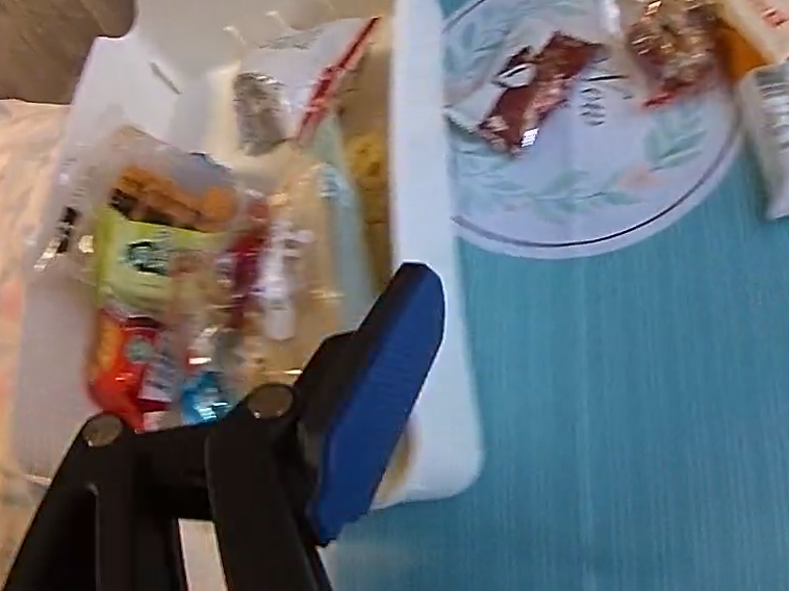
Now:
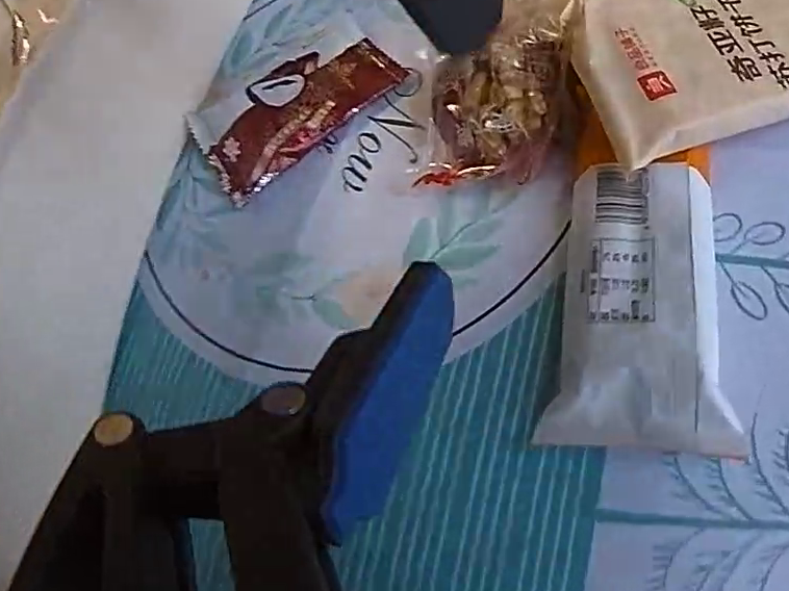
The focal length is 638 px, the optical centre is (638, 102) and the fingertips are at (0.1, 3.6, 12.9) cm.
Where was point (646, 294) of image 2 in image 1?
out of view
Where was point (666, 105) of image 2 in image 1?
[785, 28]
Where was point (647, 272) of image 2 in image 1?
out of view
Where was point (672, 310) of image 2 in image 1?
out of view
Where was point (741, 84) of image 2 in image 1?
out of view
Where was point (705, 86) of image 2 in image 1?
out of view
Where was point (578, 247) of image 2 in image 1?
[754, 116]
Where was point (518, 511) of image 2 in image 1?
[771, 264]
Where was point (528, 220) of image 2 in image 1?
[716, 112]
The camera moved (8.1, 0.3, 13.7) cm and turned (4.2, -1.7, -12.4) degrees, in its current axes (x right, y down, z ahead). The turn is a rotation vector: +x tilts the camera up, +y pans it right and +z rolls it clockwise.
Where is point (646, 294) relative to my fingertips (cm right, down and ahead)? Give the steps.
Same point in image 1: out of view, so can't triangulate
Estimated depth ≈ 16.1 cm
Right of the camera ≈ 0.2 cm
Down from the camera ≈ 5.0 cm
From the fingertips = (right, down, depth) − fingertips = (0.2, 5.0, 16.1) − (0.1, 3.6, 12.9) = (0.1, 1.4, 3.2) cm
Between the fingers? no
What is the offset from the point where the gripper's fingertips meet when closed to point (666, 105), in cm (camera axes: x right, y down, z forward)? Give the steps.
Same point in image 1: (785, 28)
Lens distortion: small
Without the rotation = (785, 28) rotated by (-4.2, 1.7, 12.4) degrees = (812, 110)
Disparity in x = 812 − 666 = 146 px
Pixels from centre = 812 − 638 = 174 px
Depth = (focal length × move right − pixels from centre × move ahead) / disparity = (638 × 8.1 − 174 × 13.7) / 146 = (5167.8 − 2383.8) / 146 = 2784 / 146 = 19.1 cm
Right of the camera = (x − centre x) × depth / focal length = (666 − 638) × 19.1 / 638 = 0.8 cm
Down from the camera = (y − centre y) × depth / focal length = (105 − 102) × 19.1 / 638 = 0.1 cm
From the fingertips = (right, down, depth) − fingertips = (0.8, 0.1, 19.1) − (0.1, 3.6, 12.9) = (0.7, -3.5, 6.2) cm
Between the fingers? no
